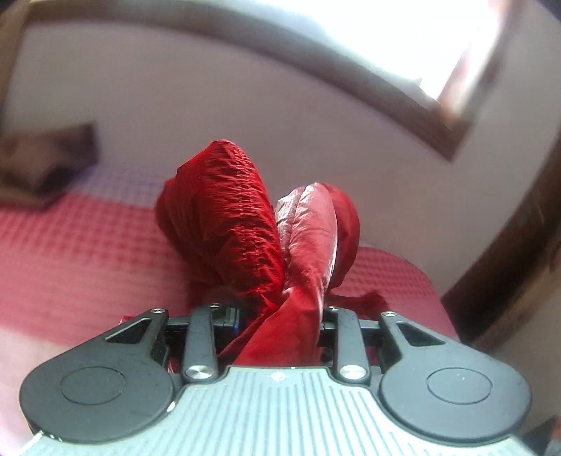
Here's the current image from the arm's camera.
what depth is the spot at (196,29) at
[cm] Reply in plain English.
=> The spot at (196,29) sits 31.0 cm from the camera.
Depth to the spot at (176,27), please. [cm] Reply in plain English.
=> Looking through the camera, the spot at (176,27) is about 29.9 cm away.
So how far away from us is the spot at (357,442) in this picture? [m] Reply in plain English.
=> Measured from the camera, the spot at (357,442) is 0.039 m away.
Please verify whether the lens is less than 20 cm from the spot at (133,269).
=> No
